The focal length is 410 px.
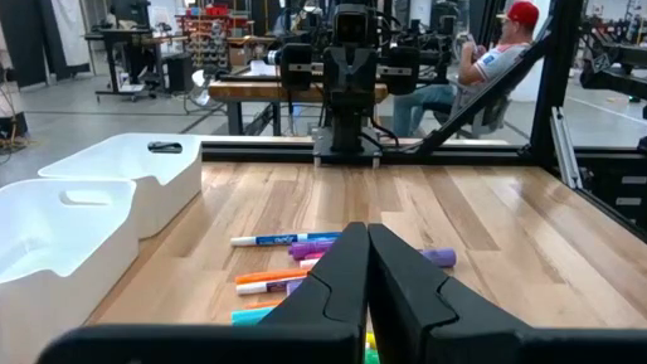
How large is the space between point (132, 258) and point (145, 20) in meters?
4.875

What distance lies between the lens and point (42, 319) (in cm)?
31.0

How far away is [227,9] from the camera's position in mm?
4124

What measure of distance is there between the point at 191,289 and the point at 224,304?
4.5cm

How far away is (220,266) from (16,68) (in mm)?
4929

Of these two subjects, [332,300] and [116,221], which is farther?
[116,221]

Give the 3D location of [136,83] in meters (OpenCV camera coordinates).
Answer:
(-2.192, -1.154, 4.812)

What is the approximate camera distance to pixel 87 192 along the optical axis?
1.525ft

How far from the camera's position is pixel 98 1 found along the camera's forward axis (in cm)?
459.6

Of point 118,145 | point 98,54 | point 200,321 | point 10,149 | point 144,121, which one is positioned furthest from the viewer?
point 98,54

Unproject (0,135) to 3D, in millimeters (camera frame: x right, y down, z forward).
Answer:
(-2804, -405, 3581)

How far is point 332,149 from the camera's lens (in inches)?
29.95

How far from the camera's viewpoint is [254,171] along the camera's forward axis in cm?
72.3

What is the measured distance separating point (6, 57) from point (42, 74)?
0.444m

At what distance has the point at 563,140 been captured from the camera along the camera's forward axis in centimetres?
68.6

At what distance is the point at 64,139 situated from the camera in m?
3.694

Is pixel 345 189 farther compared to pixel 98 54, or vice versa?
pixel 98 54
